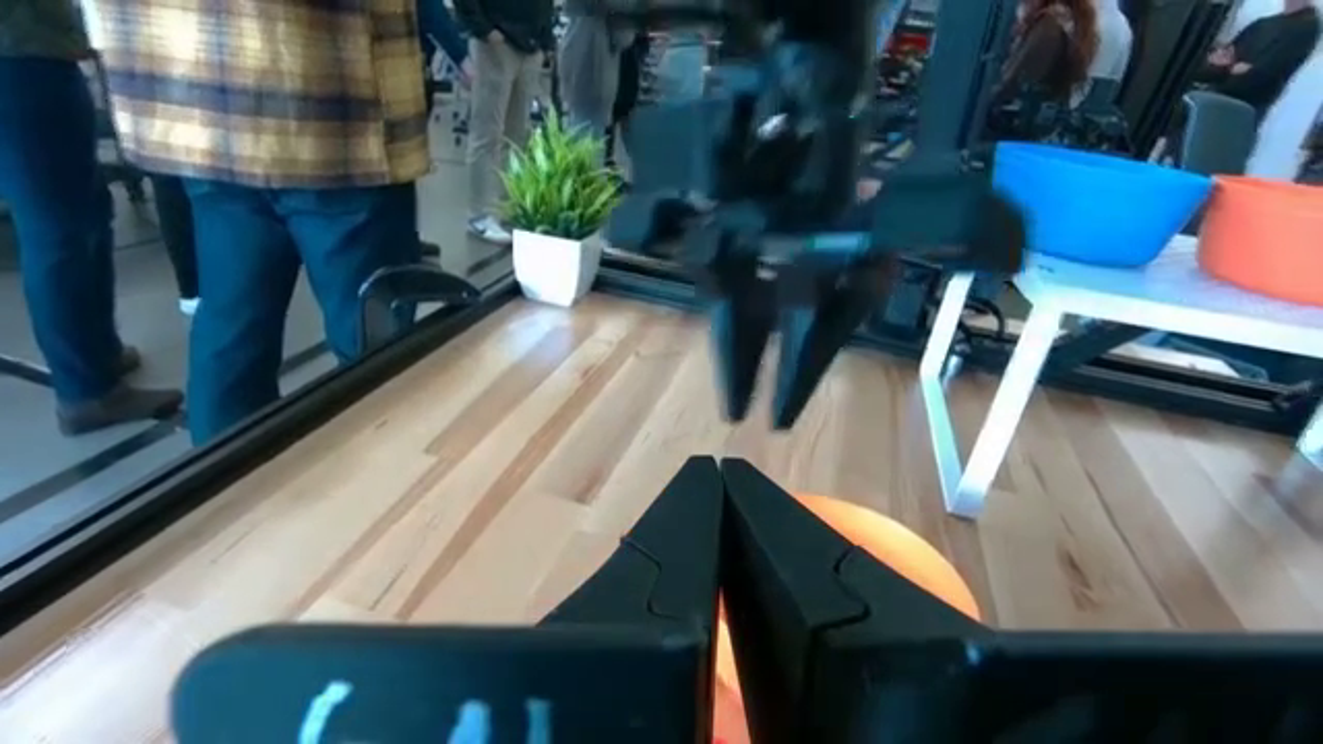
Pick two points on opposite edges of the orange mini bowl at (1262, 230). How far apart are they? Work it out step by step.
Real size ≈ 6.0 cm
Edge pixels: (1258, 292), (1272, 181)
Apparent size = √((1272 − 1258)² + (292 − 181)²) = 112 px
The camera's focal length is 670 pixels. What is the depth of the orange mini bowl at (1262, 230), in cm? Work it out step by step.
Distance = focal length × real size / apparent size = 670 × 6.0 / 112 = 35.9 cm
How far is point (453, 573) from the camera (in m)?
0.33
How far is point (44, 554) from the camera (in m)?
0.29
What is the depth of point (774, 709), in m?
0.07
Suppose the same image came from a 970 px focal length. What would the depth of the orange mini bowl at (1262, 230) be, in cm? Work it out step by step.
Distance = focal length × real size / apparent size = 970 × 6.0 / 112 = 52.0 cm
